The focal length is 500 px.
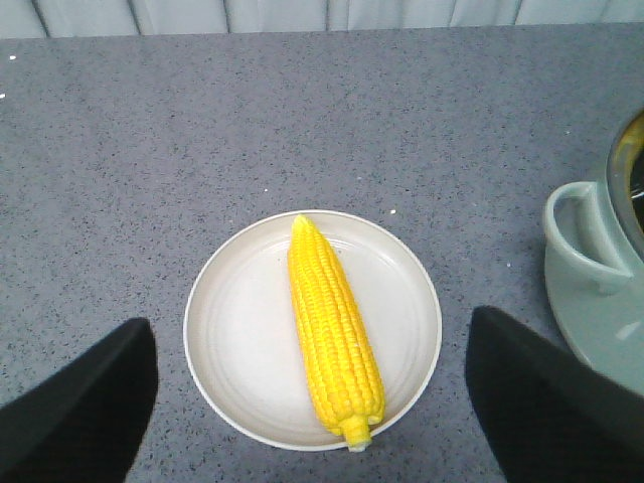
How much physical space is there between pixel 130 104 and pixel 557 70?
492mm

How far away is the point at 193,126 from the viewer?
549mm

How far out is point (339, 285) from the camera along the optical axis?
0.38 meters

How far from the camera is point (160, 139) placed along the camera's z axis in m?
0.54

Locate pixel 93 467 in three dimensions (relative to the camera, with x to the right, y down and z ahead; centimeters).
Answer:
(-3.7, 4.2, 8.6)

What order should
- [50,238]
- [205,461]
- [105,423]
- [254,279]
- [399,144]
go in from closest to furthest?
[105,423] → [205,461] → [254,279] → [50,238] → [399,144]

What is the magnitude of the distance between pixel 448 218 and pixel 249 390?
0.768ft

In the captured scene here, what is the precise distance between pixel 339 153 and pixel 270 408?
26.5 cm

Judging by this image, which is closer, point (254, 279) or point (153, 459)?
point (153, 459)

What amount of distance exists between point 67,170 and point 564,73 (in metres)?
0.55

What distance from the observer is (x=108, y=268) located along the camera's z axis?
0.44 metres

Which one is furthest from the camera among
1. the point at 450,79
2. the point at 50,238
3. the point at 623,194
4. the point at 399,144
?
the point at 450,79

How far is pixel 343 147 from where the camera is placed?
52.0cm

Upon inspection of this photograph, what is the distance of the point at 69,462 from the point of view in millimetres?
77

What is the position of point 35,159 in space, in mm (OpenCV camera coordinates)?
(-286, -68, 527)

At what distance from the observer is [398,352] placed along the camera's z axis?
1.239 ft

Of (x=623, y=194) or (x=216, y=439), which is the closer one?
(x=623, y=194)

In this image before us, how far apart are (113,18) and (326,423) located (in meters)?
0.57

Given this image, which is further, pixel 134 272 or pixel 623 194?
pixel 134 272

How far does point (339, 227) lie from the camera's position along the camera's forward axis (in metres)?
0.44

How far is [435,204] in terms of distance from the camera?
47.0 cm

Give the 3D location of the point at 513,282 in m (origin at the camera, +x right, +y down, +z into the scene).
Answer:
(0.173, 0.049, 0.418)

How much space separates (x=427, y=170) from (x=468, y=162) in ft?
0.14
